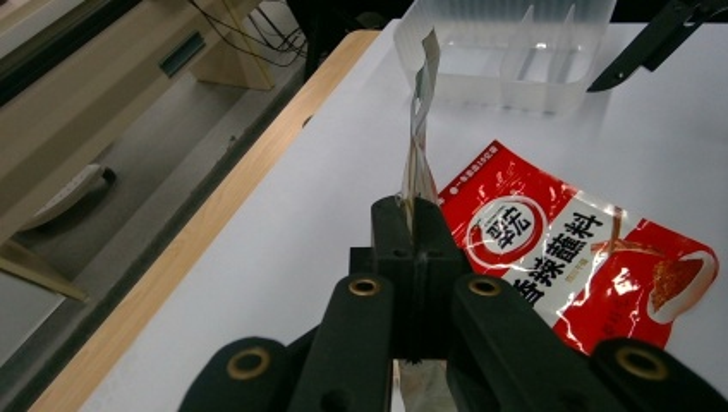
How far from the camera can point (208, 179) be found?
1510 mm

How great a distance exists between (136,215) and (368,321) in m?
1.709

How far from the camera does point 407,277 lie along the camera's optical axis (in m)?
0.082

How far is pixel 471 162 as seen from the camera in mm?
428

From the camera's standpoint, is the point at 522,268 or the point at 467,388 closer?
the point at 467,388

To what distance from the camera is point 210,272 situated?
44.1cm

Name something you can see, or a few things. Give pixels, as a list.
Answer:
- pouch (418, 129)

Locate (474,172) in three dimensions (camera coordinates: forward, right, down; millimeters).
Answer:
(398, 118, -36)

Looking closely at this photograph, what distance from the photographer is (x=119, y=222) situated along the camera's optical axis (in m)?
1.508

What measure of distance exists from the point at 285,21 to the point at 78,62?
1.103 meters

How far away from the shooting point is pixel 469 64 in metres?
0.530

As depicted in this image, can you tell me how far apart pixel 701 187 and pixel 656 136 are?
7.0cm

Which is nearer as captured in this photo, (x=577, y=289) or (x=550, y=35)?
(x=577, y=289)

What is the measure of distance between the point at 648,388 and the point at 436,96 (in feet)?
1.599

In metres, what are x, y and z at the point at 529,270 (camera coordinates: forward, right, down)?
(0.333, 0.148, 0.058)

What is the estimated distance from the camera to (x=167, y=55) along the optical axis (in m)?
1.345

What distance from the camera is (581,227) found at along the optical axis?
1.109ft
